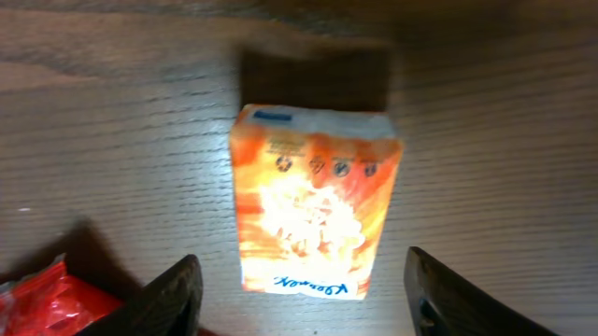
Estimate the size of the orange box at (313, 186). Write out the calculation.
Real size ≈ 6.6 cm
Edge pixels: (306, 294), (319, 110)
Size in the image = √((319 − 306)² + (294 − 110)²) = 184 px
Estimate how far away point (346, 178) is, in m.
0.087
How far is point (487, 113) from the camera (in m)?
0.110
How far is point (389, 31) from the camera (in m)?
0.096
